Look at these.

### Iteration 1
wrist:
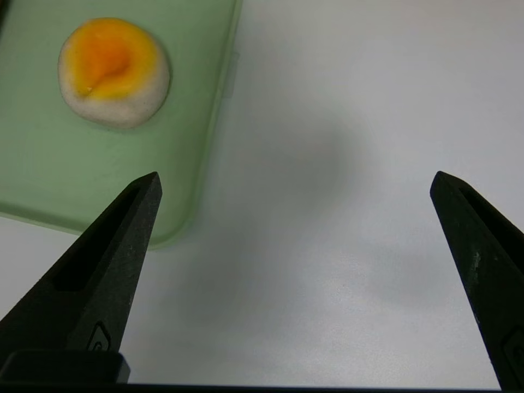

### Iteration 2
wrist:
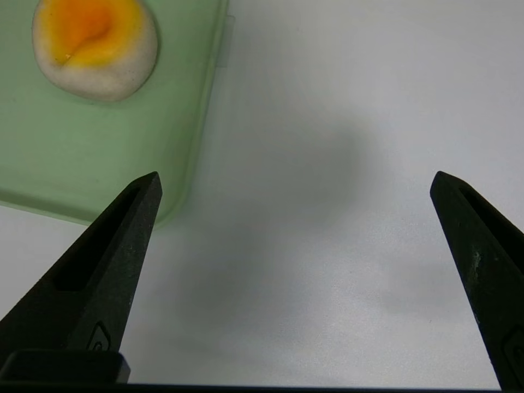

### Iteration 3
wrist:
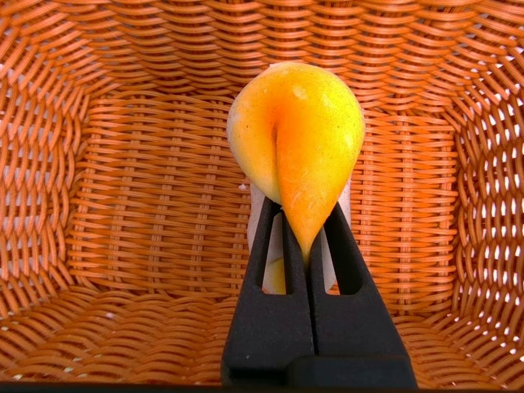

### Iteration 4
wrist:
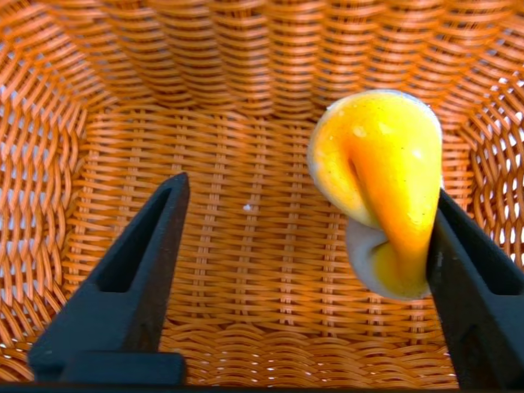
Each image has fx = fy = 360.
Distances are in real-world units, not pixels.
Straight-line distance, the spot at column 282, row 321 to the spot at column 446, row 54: sixteen centimetres.
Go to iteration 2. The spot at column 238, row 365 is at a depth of twenty-two centimetres.
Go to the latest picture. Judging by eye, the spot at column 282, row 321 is twenty centimetres from the camera.
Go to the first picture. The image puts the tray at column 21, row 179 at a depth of twenty-five centimetres.
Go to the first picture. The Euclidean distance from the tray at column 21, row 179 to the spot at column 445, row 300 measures thirty centimetres.
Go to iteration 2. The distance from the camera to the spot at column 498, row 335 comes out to eight centimetres.
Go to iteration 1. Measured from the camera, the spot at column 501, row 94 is twenty-two centimetres away.
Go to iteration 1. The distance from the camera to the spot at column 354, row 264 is twenty-three centimetres.
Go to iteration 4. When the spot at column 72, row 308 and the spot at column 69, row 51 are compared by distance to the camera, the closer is the spot at column 72, row 308.
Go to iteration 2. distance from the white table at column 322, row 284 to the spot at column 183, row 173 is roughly eleven centimetres
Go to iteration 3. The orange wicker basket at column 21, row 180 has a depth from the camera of nineteen centimetres.
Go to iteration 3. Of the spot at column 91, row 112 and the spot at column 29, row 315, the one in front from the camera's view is the spot at column 29, row 315.
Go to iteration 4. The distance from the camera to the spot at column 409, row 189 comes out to nine centimetres.
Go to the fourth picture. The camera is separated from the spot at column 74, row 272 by twenty centimetres.
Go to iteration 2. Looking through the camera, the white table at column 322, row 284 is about twenty-one centimetres away.
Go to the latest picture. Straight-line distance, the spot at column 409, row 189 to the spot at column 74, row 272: nineteen centimetres.
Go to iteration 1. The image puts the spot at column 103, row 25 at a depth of twenty-one centimetres.
